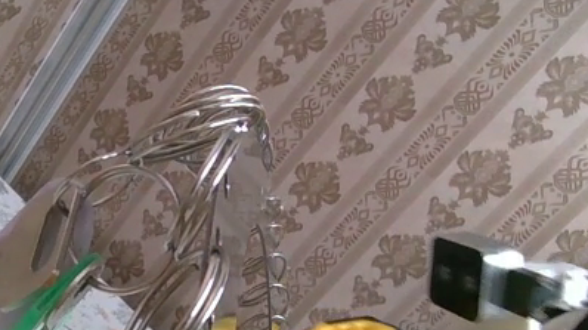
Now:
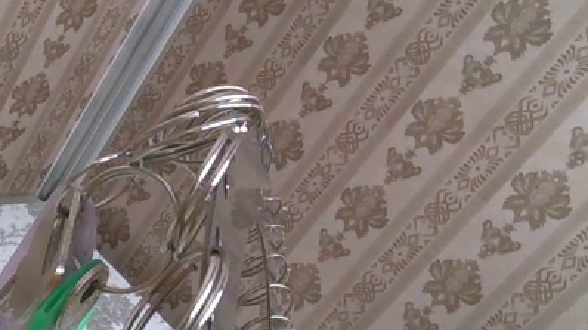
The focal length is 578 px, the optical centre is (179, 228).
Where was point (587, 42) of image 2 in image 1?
[531, 27]
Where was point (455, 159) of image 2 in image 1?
[406, 136]
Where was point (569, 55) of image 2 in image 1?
[515, 39]
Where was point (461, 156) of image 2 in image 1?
[412, 134]
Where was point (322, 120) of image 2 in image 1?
[278, 95]
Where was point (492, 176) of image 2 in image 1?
[440, 154]
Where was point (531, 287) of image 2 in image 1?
hidden
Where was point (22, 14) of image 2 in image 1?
out of view
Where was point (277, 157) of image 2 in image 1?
hidden
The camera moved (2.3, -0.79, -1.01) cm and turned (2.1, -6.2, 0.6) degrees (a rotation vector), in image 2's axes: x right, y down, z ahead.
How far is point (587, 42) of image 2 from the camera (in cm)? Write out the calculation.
Same point in image 1: (531, 27)
Lens distortion: too large to triangulate
Depth by eye ≈ 61.6 cm
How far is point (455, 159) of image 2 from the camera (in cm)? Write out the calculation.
Same point in image 1: (406, 136)
Lens distortion: small
Corrected for the turn = (406, 136) rotated by (-2.1, 6.2, -0.6) degrees = (479, 151)
Disparity in x = 479 - 455 = 24 px
Pixels from centre = 479 - 179 = 300 px
Depth = (focal length × move right - pixels from centre × move ahead) / disparity = (578 × 2.3 - 300 × (-1.01)) / 24 = (1329.4 - (-303)) / 24 = 1632.4 / 24 = 68.0 cm
